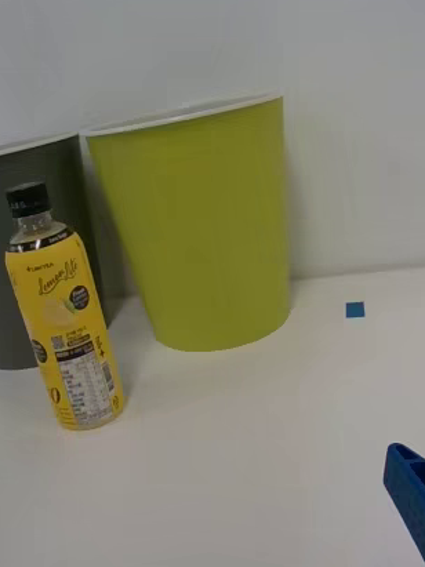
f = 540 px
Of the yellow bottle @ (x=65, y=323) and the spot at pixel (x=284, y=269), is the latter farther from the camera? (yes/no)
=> yes
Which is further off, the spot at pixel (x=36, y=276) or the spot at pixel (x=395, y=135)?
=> the spot at pixel (x=395, y=135)
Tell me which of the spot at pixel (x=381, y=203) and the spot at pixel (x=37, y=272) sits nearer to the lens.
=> the spot at pixel (x=37, y=272)
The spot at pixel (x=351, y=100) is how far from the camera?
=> approximately 61cm
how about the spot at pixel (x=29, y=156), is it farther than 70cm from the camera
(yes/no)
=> no
